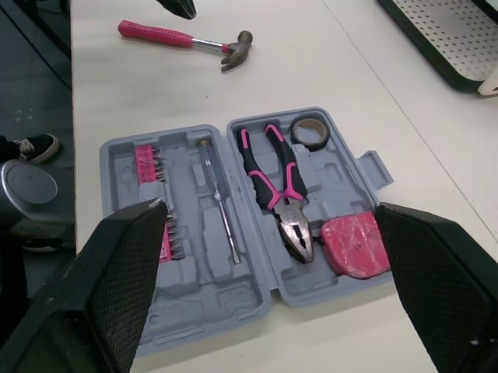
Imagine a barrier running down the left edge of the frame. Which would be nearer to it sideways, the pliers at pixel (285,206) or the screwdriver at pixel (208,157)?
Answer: the screwdriver
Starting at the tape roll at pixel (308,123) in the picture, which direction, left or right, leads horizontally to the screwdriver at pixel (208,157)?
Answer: left
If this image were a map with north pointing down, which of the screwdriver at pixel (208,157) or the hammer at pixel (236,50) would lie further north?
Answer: the screwdriver
